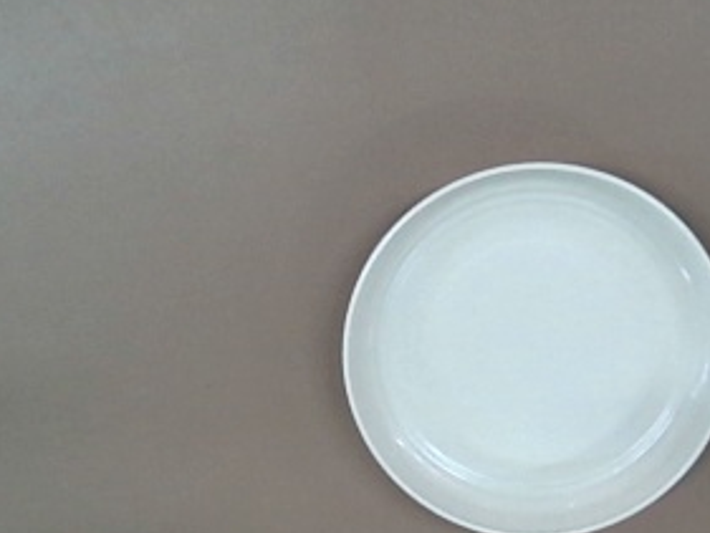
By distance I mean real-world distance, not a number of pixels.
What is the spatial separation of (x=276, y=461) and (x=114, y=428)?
91 mm

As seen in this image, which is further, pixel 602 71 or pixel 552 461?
pixel 552 461

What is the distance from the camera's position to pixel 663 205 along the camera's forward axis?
1.523 feet

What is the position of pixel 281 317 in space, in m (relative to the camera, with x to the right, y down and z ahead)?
(-0.038, 0.028, 0.527)

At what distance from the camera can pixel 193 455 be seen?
549 mm

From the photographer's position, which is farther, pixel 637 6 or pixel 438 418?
pixel 438 418

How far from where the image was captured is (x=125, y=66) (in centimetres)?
51.5

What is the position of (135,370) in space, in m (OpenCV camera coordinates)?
(-0.117, 0.057, 0.544)

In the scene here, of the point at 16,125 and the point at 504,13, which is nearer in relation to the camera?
the point at 504,13

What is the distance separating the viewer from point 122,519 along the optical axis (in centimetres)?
56.2

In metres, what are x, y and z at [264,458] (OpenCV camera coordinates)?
(-0.050, 0.107, 0.543)

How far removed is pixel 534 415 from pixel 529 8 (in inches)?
8.15

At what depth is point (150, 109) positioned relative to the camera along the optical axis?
0.52 meters

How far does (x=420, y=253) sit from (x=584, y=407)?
0.394 ft

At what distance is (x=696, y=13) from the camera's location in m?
0.47

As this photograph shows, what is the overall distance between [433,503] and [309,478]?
73mm

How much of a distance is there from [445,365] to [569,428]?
2.96 inches

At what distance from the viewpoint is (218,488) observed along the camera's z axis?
551 millimetres

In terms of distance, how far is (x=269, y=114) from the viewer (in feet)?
1.67

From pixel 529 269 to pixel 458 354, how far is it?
0.193 ft

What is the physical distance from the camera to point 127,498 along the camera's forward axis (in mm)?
559
